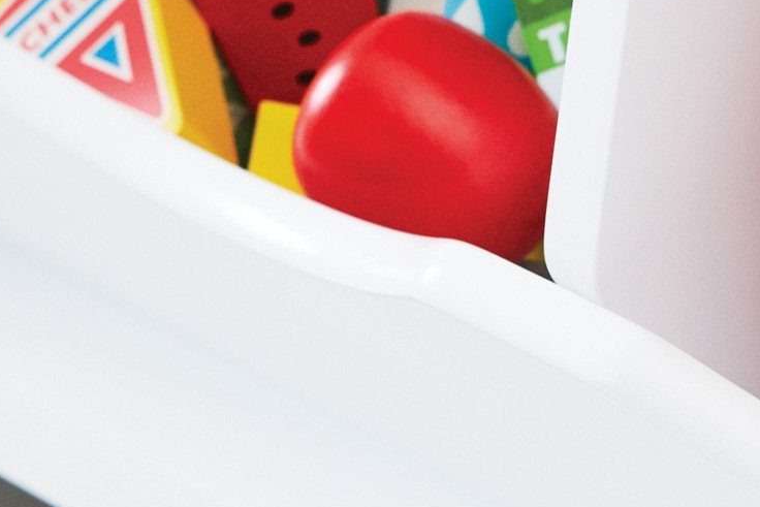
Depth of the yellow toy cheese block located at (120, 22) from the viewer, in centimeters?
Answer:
85.2 cm
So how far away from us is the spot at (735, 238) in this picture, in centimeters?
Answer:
75.2 cm
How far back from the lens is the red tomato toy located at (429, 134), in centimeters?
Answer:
78.3 cm
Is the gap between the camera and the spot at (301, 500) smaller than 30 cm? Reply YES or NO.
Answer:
NO
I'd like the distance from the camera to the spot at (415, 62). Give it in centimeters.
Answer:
78.3 cm
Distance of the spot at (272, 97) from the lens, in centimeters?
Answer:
88.6 cm
